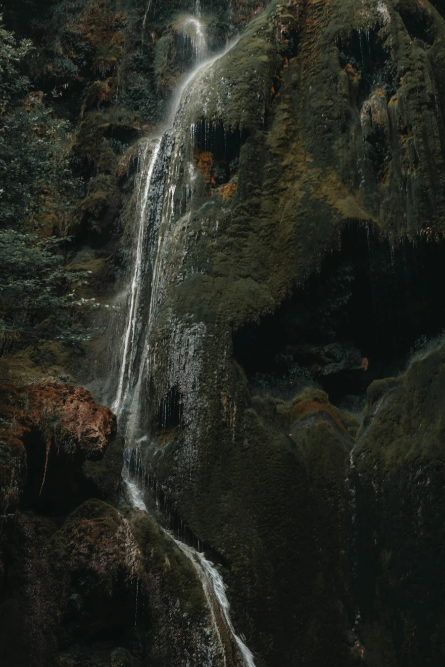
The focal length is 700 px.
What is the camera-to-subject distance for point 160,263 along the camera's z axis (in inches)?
449

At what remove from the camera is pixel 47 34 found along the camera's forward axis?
18.8 meters

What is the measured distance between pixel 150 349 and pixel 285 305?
214 cm

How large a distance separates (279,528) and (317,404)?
182 centimetres

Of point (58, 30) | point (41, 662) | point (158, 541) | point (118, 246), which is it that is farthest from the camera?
point (58, 30)

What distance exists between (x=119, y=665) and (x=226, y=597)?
1678mm

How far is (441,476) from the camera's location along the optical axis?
8.58 m

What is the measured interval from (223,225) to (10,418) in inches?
190

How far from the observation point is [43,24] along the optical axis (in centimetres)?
1898

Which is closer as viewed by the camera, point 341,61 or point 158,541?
point 158,541

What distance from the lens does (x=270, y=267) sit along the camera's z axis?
1051 cm

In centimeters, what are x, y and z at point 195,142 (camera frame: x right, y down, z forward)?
(-47, -332, 1182)

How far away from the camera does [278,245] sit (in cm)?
1066

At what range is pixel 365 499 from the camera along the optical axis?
906 centimetres

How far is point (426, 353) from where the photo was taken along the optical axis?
383 inches

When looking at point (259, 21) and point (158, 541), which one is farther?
point (259, 21)

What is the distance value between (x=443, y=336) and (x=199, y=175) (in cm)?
474

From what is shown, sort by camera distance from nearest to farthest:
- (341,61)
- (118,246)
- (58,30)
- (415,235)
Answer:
(415,235)
(341,61)
(118,246)
(58,30)

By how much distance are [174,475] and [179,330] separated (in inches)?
79.3

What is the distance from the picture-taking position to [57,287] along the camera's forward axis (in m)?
13.2

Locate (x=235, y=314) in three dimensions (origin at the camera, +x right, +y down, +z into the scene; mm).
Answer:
(185, -296, 10126)

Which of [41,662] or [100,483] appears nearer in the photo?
[41,662]

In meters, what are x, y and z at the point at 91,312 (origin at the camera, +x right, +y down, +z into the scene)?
(-2.46, -0.42, 13.18)
